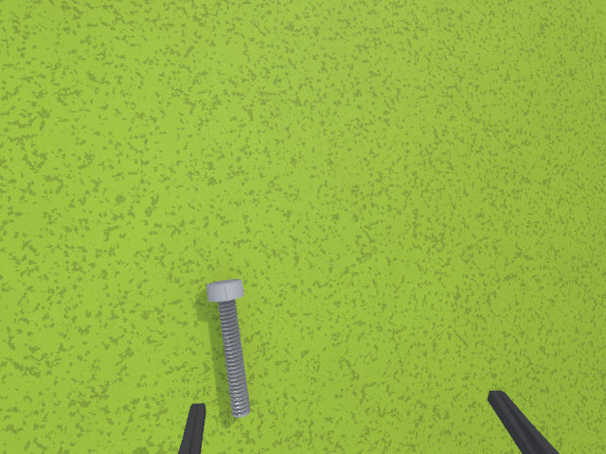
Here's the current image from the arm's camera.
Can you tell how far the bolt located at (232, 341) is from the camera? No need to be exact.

It's about 15 cm away.

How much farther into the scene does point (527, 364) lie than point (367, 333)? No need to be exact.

Just about 4 cm.

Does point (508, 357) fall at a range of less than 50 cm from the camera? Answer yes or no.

yes

